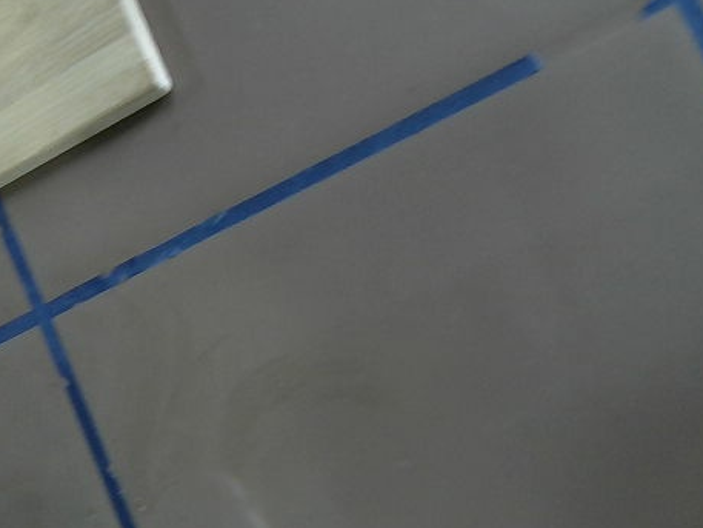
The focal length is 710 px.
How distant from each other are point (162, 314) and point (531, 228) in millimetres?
213

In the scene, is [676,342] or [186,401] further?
[186,401]

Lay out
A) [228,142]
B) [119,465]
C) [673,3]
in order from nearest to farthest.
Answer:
[673,3]
[228,142]
[119,465]

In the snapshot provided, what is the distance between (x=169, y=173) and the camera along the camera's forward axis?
0.408 meters

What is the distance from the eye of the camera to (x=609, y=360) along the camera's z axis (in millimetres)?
358

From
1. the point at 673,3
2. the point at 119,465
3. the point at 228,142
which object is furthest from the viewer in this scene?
the point at 119,465

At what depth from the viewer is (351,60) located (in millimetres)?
380

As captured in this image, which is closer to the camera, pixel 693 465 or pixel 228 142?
pixel 693 465

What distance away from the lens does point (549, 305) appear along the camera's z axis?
1.192ft

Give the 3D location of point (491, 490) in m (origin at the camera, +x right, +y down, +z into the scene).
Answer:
(0.071, 0.116, 0.374)

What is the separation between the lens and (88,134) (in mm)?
411

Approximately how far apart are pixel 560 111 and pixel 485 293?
0.321 feet

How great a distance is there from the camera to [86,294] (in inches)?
16.73

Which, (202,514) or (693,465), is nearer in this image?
(693,465)

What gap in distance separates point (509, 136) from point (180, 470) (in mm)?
263

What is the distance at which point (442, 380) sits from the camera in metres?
0.377

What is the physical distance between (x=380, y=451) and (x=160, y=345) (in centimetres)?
14.1

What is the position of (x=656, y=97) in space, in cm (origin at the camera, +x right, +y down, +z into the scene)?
(14.6, -8.0, 34.8)

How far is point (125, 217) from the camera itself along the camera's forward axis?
41.6cm

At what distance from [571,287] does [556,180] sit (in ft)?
0.175

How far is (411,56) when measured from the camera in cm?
37.3

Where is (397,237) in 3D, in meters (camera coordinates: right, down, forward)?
(0.024, -0.014, 0.379)

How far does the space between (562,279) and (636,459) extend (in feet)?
0.307
